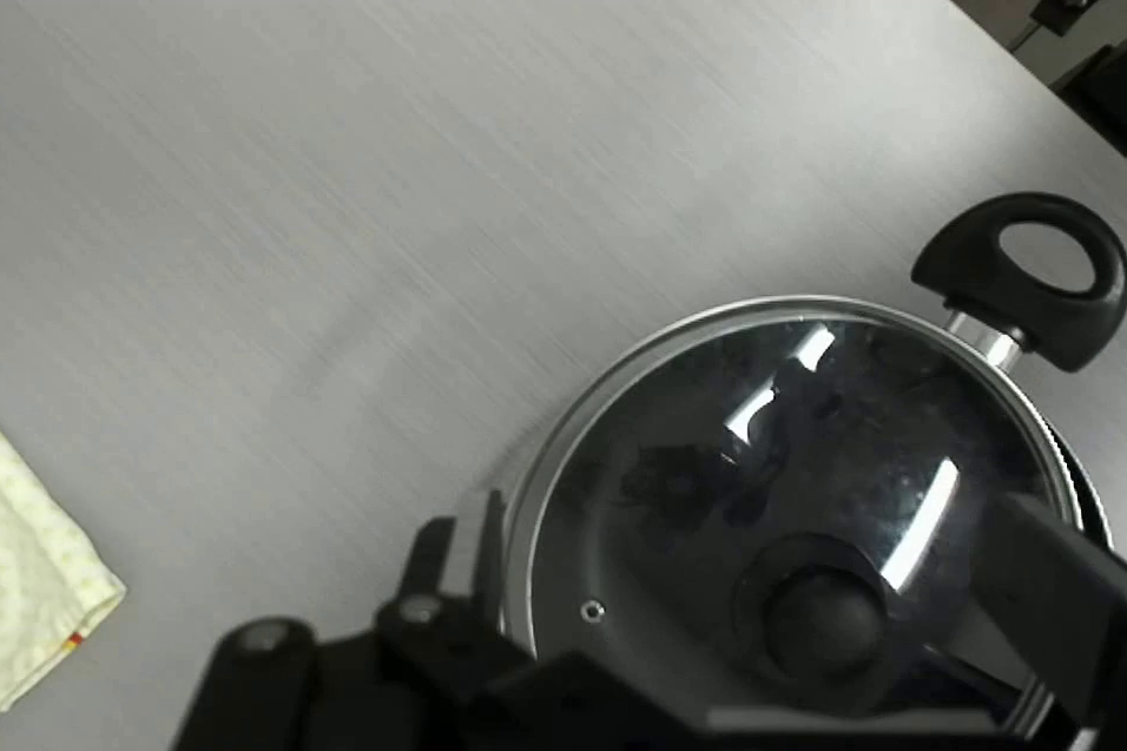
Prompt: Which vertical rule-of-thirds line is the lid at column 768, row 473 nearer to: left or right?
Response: Right

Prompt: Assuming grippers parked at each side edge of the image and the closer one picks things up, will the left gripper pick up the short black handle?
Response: No

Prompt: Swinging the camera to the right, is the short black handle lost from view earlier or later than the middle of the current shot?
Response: Later

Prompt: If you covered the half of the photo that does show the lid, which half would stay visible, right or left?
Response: Left

